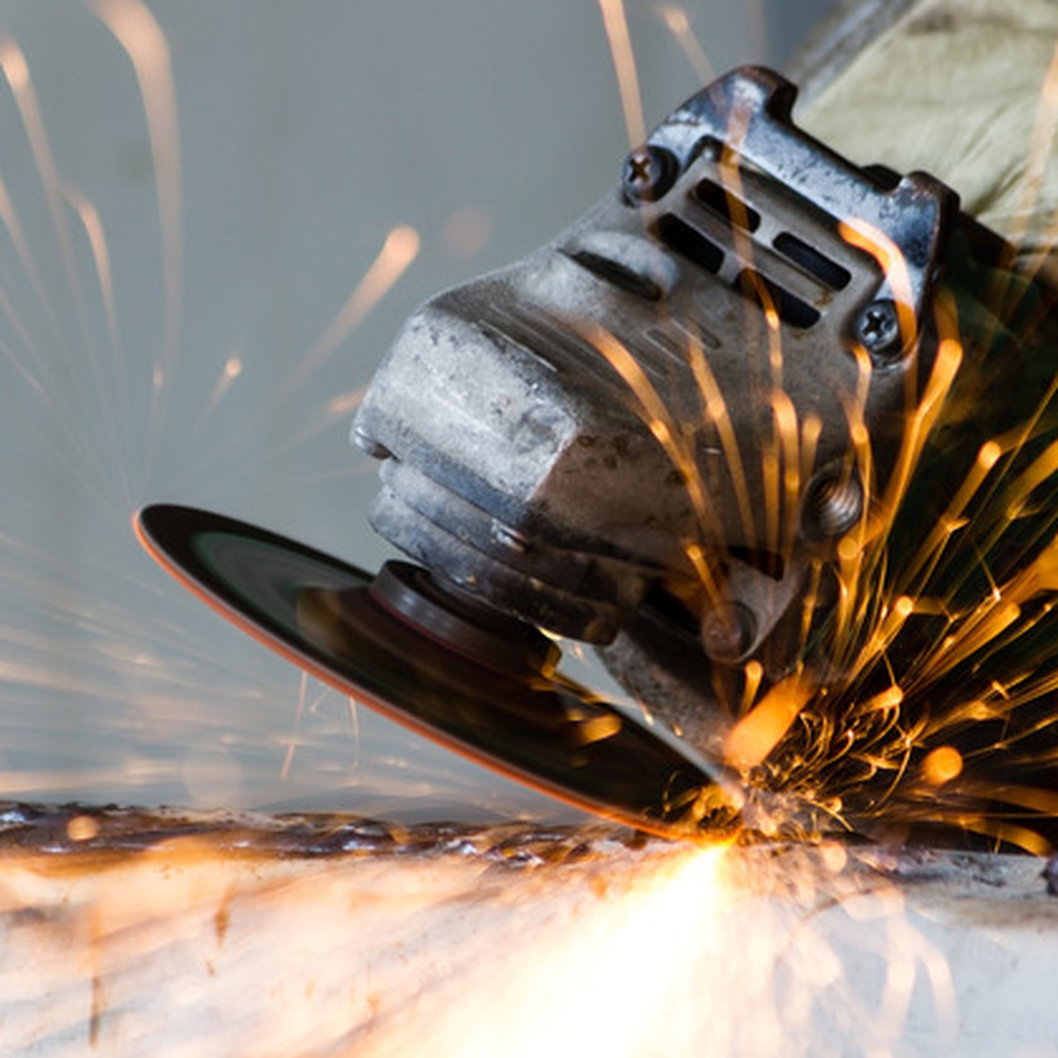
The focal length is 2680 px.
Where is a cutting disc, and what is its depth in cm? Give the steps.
Pixel: (439, 676)
Edges: (137, 520), (736, 827)
Apparent span = sqrt((736 - 137)^2 + (827 - 520)^2) = 673 px
True span ≈ 12.1 cm
Distance from the camera = focal length * true span / apparent span = 2680 * 12.1 / 673 = 48.2 cm
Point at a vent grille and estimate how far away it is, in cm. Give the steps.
Pixel: (754, 245)
Edges: (671, 197), (832, 298)
Apparent span = sqrt((832 - 671)^2 + (298 - 197)^2) = 190 px
True span ≈ 3.5 cm
Distance from the camera = focal length * true span / apparent span = 2680 * 3.5 / 190 = 49.4 cm
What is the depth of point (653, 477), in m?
0.470
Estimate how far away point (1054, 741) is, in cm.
56.8
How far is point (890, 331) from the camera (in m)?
0.487
